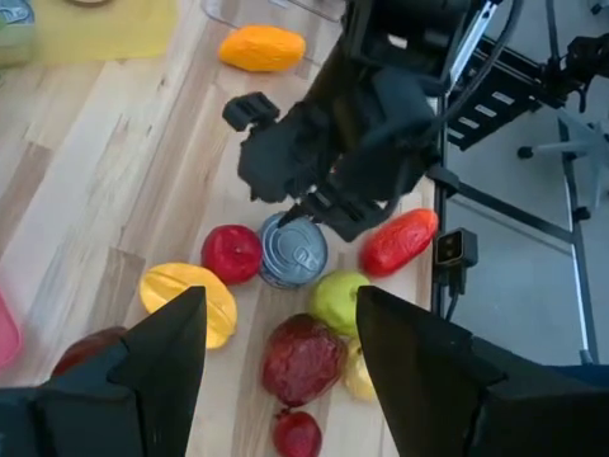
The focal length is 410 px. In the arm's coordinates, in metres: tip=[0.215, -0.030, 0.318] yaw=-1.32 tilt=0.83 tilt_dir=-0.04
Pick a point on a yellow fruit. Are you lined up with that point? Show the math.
Yellow fruit: at (169, 281)
Going straight down, the gripper lands at: (158, 391)
Error right in the picture ≈ -0.004 m
Error up in the picture ≈ 0.095 m
Picture right, in the arm's axes = (cos(yaw), sin(yaw)) = (cos(-1.32), sin(-1.32)) = (0.248, -0.969)
Picture up, in the arm's axes = (-sin(yaw), cos(yaw)) = (0.969, 0.248)
Move = error right * picture right + error up * picture up = -0.004 * (0.248, -0.969) + 0.095 * (0.969, 0.248) = (0.091, 0.027) m
Goal = tip + move = (0.215, -0.030) + (0.091, 0.027) = (0.306, -0.003) m
Length of the move = sqrt(0.091^2 + 0.027^2) = 0.095 m
Lined up (within 0.02 m)? 0.095 >= 0.02, so no
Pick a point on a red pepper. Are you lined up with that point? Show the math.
Red pepper: at (401, 241)
Going straight down, the gripper lands at: (158, 391)
Error right in the picture ≈ 0.269 m
Error up in the picture ≈ 0.171 m
Picture right, in the arm's axes = (cos(yaw), sin(yaw)) = (cos(-1.32), sin(-1.32)) = (0.248, -0.969)
Picture up, in the arm's axes = (-sin(yaw), cos(yaw)) = (0.969, 0.248)
Move = error right * picture right + error up * picture up = 0.269 * (0.248, -0.969) + 0.171 * (0.969, 0.248) = (0.232, -0.218) m
Goal = tip + move = (0.215, -0.030) + (0.232, -0.218) = (0.447, -0.248) m
Length of the move = sqrt(0.232^2 + (-0.218)^2) = 0.318 m
Lined up (within 0.02 m)? 0.318 >= 0.02, so no
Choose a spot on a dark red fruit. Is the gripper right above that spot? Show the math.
Dark red fruit: at (305, 358)
Going straight down, the gripper lands at: (158, 391)
Error right in the picture ≈ 0.130 m
Error up in the picture ≈ 0.028 m
Picture right, in the arm's axes = (cos(yaw), sin(yaw)) = (cos(-1.32), sin(-1.32)) = (0.248, -0.969)
Picture up, in the arm's axes = (-sin(yaw), cos(yaw)) = (0.969, 0.248)
Move = error right * picture right + error up * picture up = 0.130 * (0.248, -0.969) + 0.028 * (0.969, 0.248) = (0.059, -0.119) m
Goal = tip + move = (0.215, -0.030) + (0.059, -0.119) = (0.274, -0.149) m
Length of the move = sqrt(0.059^2 + (-0.119)^2) = 0.133 m
Lined up (within 0.02 m)? 0.133 >= 0.02, so no
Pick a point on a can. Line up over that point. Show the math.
Can: at (292, 249)
Going straight down, the gripper lands at: (158, 391)
Error right in the picture ≈ 0.134 m
Error up in the picture ≈ 0.153 m
Picture right, in the arm's axes = (cos(yaw), sin(yaw)) = (cos(-1.32), sin(-1.32)) = (0.248, -0.969)
Picture up, in the arm's axes = (-sin(yaw), cos(yaw)) = (0.969, 0.248)
Move = error right * picture right + error up * picture up = 0.134 * (0.248, -0.969) + 0.153 * (0.969, 0.248) = (0.181, -0.092) m
Goal = tip + move = (0.215, -0.030) + (0.181, -0.092) = (0.396, -0.122) m
Length of the move = sqrt(0.181^2 + (-0.092)^2) = 0.203 m
Lined up to begin with (within 0.02 m)? 0.203 >= 0.02, so no
